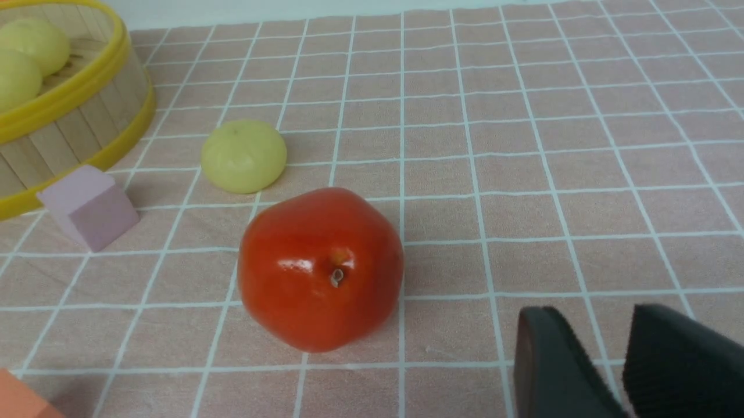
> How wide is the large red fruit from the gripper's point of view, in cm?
7.7
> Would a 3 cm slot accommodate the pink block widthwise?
No
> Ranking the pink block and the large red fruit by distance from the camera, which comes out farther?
pink block
